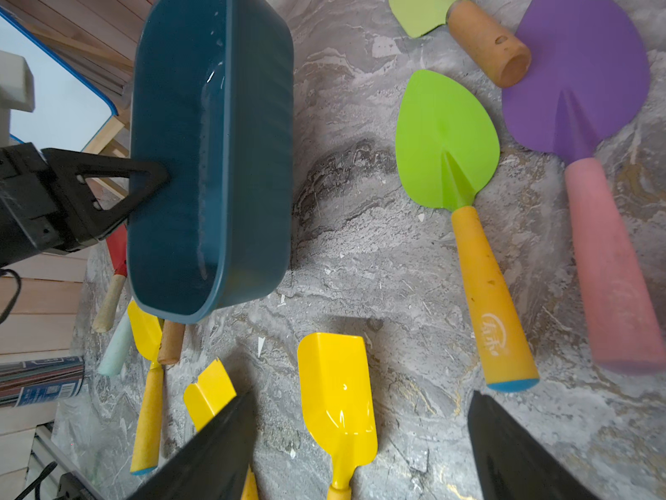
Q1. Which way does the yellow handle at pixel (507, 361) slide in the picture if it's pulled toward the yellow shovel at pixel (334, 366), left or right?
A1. Left

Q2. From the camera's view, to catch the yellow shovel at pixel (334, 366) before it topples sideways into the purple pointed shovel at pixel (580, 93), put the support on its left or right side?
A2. Right

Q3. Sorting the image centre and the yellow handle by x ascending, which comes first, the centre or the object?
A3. The centre

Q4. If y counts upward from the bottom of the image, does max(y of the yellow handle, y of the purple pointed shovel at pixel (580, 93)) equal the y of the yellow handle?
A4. No

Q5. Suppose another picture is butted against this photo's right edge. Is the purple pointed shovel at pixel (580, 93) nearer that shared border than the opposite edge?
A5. Yes

